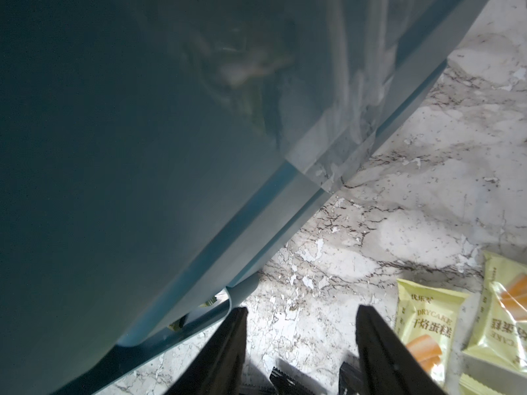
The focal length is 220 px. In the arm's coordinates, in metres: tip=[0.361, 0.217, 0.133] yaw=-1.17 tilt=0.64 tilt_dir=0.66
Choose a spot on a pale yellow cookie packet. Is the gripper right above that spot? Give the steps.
Pale yellow cookie packet: at (427, 311)
Spot straight below the gripper: (321, 273)
Offset right in the image ≈ 0.087 m
Offset up in the image ≈ -0.022 m
Image right, in the arm's axes = (cos(yaw), sin(yaw)) = (cos(-1.17), sin(-1.17)) = (0.390, -0.921)
Image up, in the arm's axes = (-sin(yaw), cos(yaw)) = (0.921, 0.390)
Move = offset right · image right + offset up · image up = 0.087 · (0.390, -0.921) + (-0.022) · (0.921, 0.390) = (0.014, -0.089) m
Goal = tip + move = (0.361, 0.217) + (0.014, -0.089) = (0.375, 0.128) m
Length of the move = √(0.014² + (-0.089)²) = 0.090 m
Lined up (within 0.02 m)? 0.090 ≥ 0.02, so no
